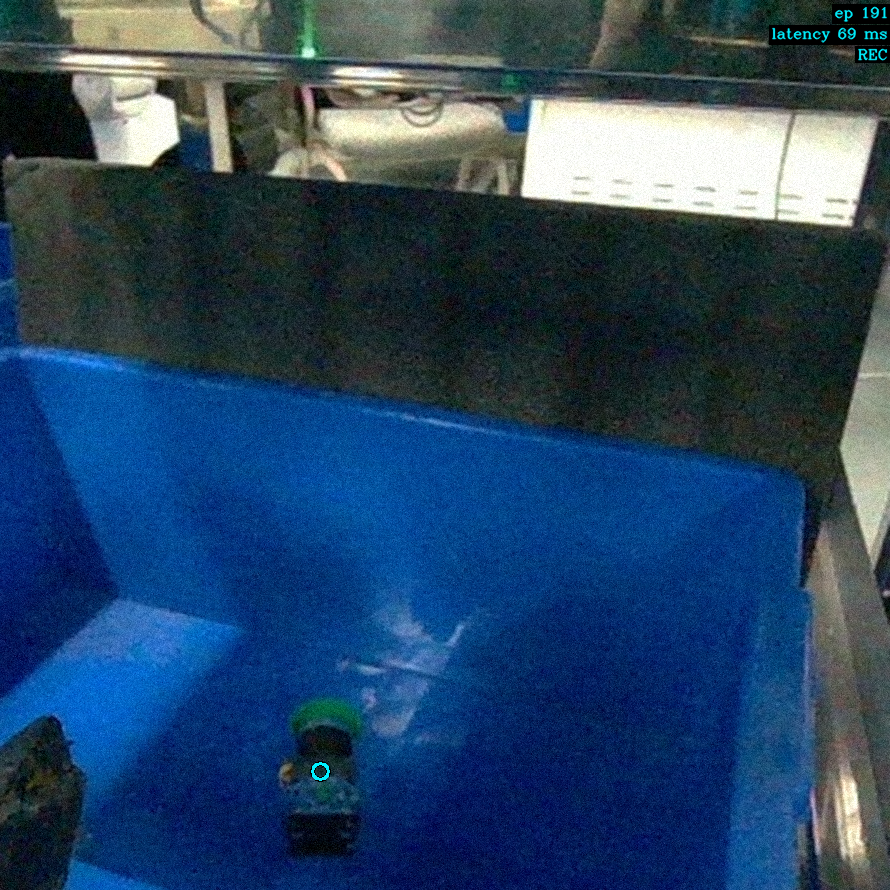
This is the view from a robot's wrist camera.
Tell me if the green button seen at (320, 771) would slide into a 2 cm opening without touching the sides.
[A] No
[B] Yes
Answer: [A]
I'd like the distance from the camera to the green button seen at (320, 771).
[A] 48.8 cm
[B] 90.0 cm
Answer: [A]
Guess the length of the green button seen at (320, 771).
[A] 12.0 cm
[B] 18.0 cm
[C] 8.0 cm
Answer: [C]
